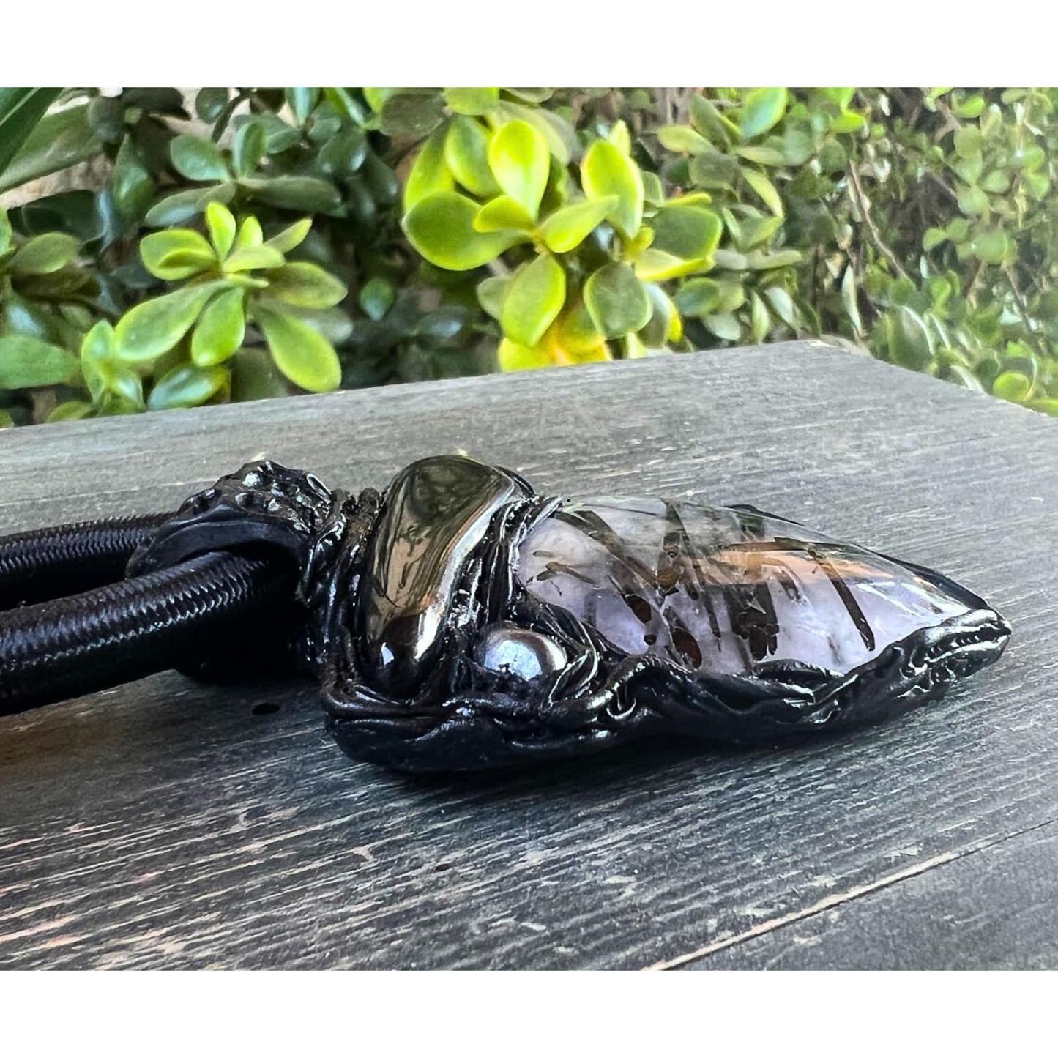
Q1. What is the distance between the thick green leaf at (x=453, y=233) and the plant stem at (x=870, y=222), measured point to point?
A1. About 230 mm, straight-line.

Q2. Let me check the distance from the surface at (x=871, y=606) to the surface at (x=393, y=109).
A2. My estimate is 321 mm.

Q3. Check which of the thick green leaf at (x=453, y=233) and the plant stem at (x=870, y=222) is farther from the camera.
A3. The more distant is the plant stem.

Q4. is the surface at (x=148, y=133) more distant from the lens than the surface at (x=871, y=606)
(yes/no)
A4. yes

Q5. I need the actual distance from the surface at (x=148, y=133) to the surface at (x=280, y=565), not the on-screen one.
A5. Best guess: 301 mm.

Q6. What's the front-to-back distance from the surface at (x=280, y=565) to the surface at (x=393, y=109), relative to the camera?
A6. It's 239 mm deeper.

